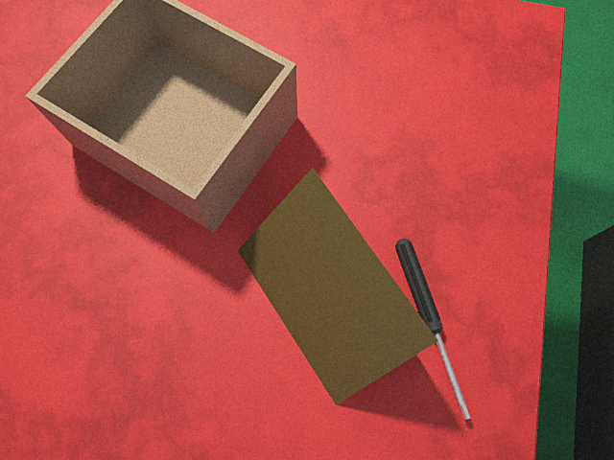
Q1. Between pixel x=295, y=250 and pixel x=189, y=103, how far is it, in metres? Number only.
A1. 0.178

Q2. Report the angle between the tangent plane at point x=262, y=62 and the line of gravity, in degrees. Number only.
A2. 0

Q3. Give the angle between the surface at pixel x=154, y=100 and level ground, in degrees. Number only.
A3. 0

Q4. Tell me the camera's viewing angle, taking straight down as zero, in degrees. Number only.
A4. 18

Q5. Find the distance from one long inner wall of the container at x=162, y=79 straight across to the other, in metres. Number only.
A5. 0.119

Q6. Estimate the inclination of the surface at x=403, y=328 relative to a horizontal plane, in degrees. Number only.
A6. 45

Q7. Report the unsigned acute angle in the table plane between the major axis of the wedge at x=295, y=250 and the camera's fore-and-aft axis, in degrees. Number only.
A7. 34

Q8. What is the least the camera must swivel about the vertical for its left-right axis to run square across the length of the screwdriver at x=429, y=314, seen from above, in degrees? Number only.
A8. 17

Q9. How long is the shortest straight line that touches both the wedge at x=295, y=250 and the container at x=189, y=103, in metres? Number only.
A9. 0.025

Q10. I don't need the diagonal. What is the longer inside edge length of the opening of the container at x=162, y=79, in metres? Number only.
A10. 0.143

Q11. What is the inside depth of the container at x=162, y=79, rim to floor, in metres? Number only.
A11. 0.071

